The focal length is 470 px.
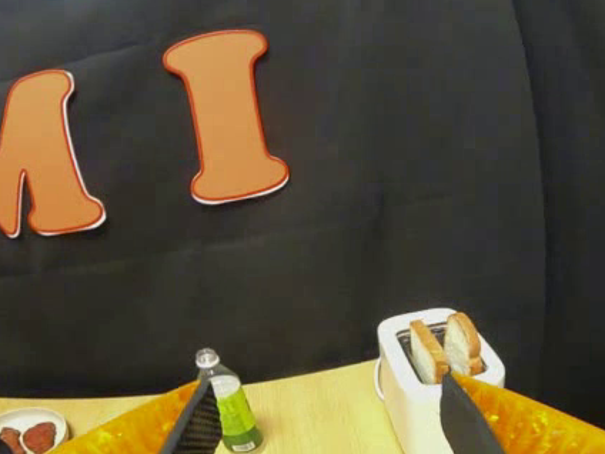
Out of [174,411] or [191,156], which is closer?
[174,411]

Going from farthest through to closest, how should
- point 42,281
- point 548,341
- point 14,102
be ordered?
point 548,341
point 42,281
point 14,102

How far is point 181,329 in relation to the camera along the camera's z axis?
0.82m

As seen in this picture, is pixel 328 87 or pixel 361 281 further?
pixel 361 281

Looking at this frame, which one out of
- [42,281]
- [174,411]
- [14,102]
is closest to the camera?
[174,411]

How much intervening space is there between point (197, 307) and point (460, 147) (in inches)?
22.91

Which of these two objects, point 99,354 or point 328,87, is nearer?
point 328,87

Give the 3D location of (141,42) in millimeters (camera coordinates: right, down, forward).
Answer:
(-270, -339, 663)

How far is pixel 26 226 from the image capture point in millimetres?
723

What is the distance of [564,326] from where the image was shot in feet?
2.62

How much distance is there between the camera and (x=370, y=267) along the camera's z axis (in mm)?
831

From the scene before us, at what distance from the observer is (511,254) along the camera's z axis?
851 mm

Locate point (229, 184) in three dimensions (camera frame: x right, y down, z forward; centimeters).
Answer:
(-12.3, -7.9, 75.5)

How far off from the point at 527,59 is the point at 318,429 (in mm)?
826

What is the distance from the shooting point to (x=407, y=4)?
692mm

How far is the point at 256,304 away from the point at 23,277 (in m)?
0.45

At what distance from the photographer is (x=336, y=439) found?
2.015ft

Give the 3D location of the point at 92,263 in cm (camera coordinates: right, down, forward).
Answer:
(-37.9, 8.2, 76.2)

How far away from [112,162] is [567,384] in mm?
1023

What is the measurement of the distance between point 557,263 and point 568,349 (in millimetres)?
212

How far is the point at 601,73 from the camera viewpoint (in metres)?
0.59

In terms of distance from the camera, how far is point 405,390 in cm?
46.9

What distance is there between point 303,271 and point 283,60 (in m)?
0.42
